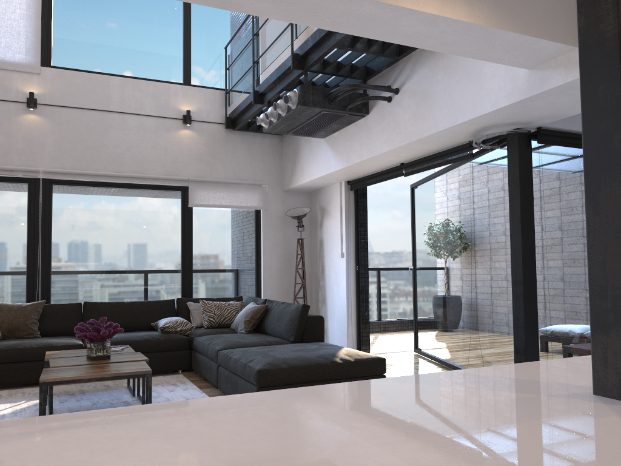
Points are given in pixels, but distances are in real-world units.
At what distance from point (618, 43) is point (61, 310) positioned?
555 cm

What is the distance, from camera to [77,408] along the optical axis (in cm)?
390

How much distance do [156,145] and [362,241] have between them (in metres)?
2.73

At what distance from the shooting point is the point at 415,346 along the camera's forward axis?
650cm

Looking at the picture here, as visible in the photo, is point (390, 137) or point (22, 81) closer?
point (390, 137)

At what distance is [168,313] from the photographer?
5925mm

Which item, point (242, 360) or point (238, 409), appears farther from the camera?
point (242, 360)

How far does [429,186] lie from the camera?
239 inches

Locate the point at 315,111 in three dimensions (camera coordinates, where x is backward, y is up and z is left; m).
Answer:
(-5.03, 1.21, -0.04)

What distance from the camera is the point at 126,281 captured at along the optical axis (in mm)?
6330

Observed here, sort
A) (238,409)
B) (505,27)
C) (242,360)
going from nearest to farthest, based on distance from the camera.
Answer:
(238,409) → (505,27) → (242,360)

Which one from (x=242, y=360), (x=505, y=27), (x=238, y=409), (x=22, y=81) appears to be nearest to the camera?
(x=238, y=409)

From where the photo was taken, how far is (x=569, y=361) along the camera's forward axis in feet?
5.07

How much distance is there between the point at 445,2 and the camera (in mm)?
2654

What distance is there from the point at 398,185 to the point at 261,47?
130 ft

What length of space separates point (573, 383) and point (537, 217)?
3197 mm

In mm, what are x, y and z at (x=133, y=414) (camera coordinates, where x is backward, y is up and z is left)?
(-1030, -331, 340)

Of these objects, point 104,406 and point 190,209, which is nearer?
point 104,406

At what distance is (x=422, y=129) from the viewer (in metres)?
4.36

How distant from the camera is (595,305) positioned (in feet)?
3.73

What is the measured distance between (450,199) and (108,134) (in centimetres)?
394

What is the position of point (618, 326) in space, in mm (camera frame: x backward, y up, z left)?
(-1092, -173, -625)

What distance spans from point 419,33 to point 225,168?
4331 millimetres
